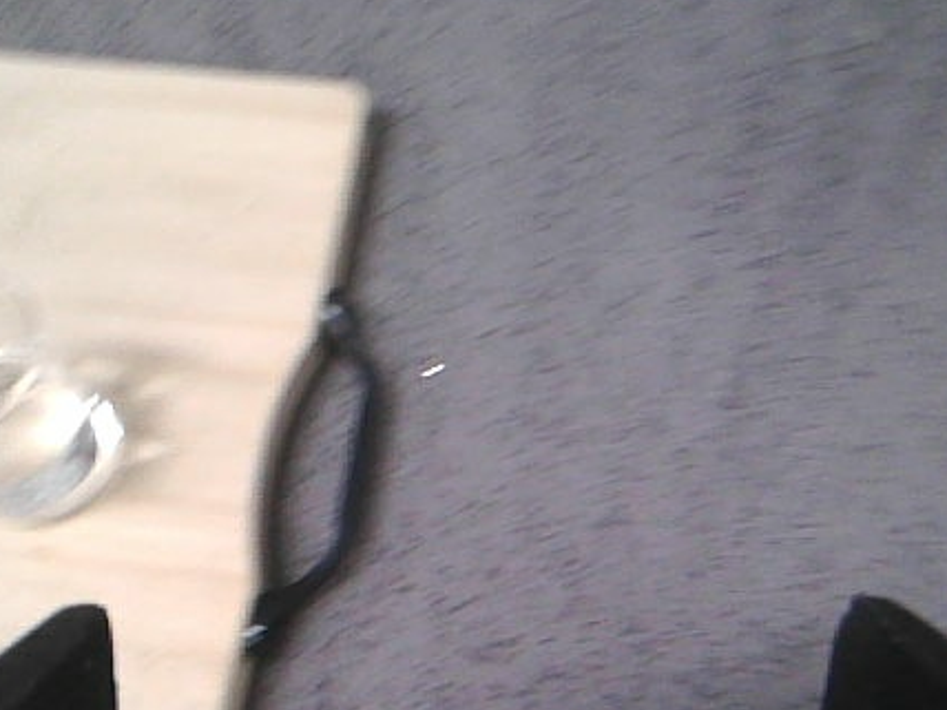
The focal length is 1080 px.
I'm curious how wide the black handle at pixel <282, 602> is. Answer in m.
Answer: Around 0.029 m across.
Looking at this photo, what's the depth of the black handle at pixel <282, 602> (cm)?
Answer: Roughly 28.8 cm from the viewpoint.
